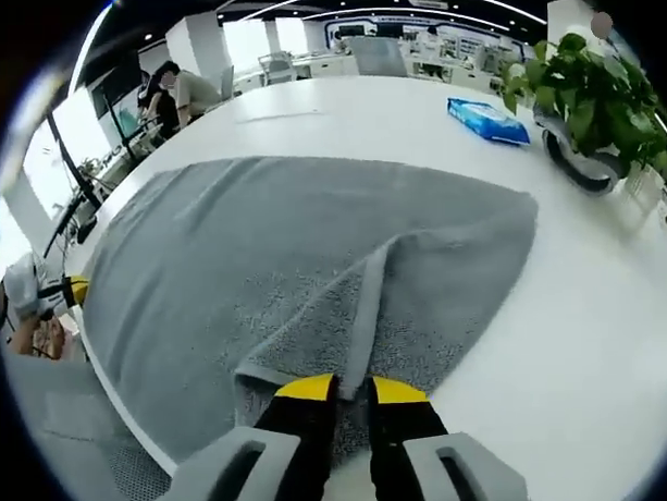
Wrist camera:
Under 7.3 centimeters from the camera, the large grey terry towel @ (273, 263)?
no
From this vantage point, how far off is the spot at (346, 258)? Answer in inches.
6.7
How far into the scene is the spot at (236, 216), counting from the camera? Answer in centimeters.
22.5
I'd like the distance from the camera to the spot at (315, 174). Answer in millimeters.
251
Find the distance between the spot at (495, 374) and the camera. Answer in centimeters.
9.9
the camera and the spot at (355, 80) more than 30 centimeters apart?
yes
